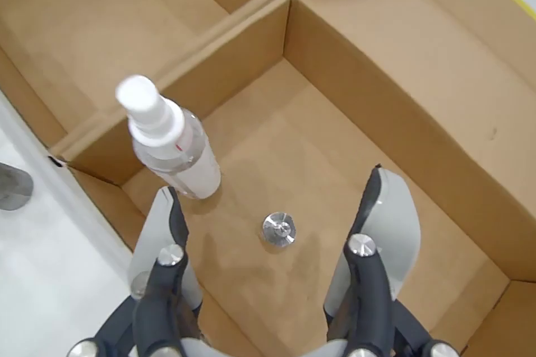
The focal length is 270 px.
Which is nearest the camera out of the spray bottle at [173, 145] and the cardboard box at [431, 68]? The spray bottle
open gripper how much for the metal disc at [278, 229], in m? About 0.028 meters
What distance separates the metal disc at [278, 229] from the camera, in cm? About 22.1 centimeters
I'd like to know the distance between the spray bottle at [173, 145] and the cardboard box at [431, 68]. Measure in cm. About 22.0 centimeters
